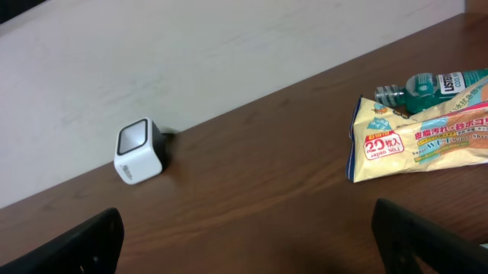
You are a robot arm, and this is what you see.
the packet offset left or right: Right: 19.8 cm.
fingertip plane to the packet: 15.7 cm.
